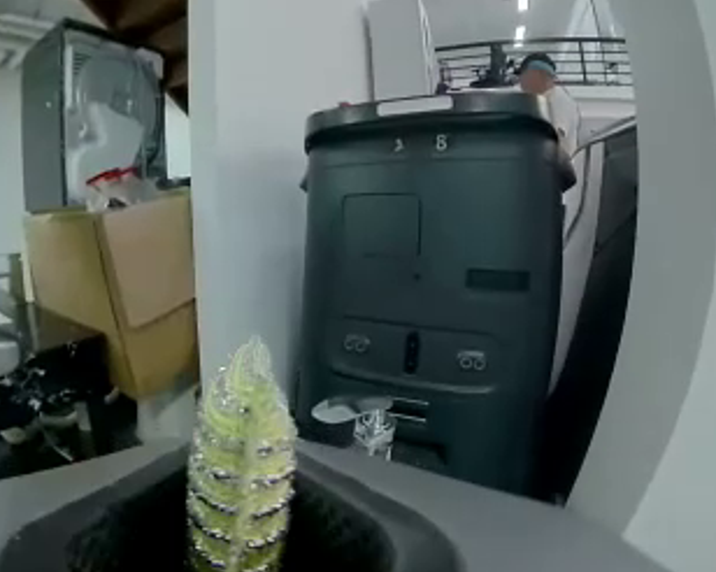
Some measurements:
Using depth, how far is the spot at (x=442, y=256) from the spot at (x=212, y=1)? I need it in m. 0.788 metres
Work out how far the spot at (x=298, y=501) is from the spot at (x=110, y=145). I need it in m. 1.731 metres
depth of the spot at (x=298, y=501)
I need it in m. 0.087 metres
